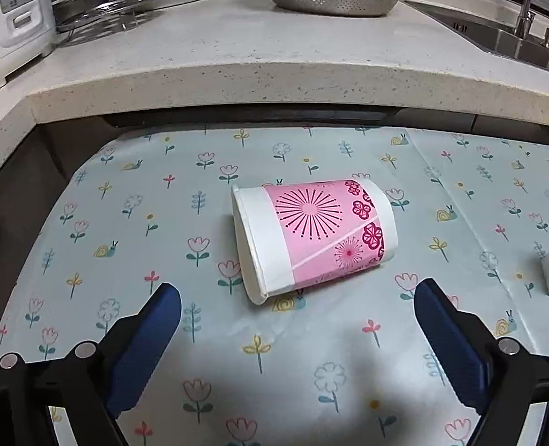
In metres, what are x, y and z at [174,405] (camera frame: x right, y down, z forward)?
(-0.052, 0.094, 0.136)

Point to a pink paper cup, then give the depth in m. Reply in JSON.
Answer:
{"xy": [314, 238], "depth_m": 0.148}

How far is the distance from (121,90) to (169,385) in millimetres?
248

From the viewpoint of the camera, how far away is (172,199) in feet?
0.77

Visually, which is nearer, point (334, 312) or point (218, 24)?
point (334, 312)

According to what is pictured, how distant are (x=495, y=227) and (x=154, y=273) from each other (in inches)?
9.81

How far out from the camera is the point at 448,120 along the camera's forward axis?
0.28m

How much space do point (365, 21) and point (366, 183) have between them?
0.31 m

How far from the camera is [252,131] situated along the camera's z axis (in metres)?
0.29

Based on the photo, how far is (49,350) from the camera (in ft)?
0.49

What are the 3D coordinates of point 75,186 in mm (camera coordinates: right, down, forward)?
(-190, -30, 253)

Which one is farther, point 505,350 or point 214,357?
point 214,357

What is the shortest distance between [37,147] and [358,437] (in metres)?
0.40

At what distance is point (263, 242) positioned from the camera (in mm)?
142

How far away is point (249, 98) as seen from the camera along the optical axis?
25.9cm

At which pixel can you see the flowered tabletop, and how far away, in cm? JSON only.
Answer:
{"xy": [40, 271], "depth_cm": 19.1}

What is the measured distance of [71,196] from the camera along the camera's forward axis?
0.803 feet

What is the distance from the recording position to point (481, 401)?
0.193 feet

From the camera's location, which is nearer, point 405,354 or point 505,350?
point 505,350
